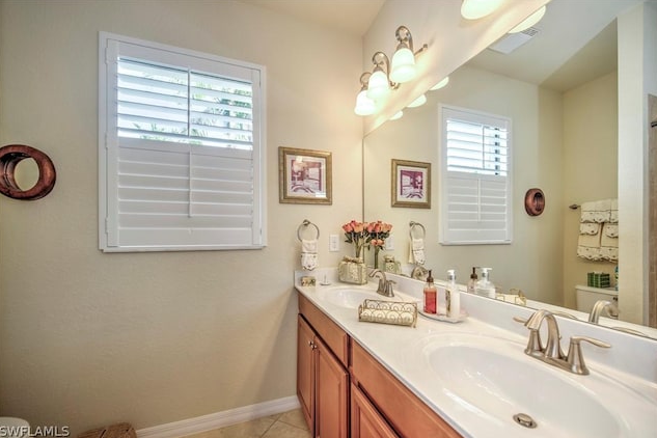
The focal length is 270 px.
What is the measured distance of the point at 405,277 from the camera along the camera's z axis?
1.67m

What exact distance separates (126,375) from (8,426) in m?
0.44

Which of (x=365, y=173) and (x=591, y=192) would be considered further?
(x=365, y=173)

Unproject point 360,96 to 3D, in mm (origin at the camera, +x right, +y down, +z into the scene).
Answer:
(220, -842, 1826)

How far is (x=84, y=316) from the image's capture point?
1441mm

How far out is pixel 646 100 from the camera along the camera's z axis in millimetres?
705

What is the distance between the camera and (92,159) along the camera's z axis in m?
1.44

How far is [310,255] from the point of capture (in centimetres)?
180

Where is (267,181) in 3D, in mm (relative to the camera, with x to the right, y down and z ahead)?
(-411, -253, 1784)

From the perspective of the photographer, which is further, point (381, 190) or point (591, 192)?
point (381, 190)

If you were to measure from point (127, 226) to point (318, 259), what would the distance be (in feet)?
3.81

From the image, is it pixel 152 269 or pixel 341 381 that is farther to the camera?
pixel 152 269

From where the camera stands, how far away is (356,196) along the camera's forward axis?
2044 mm

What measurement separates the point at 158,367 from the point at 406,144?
2.01 meters

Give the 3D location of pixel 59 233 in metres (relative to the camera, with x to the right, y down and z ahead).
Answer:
(-1.41, 0.07, 1.40)

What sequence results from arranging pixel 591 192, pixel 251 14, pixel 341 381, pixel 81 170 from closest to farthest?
pixel 591 192 < pixel 341 381 < pixel 81 170 < pixel 251 14

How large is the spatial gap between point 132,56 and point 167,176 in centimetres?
71

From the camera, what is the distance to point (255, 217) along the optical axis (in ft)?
5.72

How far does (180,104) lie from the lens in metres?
1.60

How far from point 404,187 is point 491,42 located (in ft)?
2.71

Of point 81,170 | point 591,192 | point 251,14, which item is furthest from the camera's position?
point 251,14

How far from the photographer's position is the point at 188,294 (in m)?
1.62

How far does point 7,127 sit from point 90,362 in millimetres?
1287
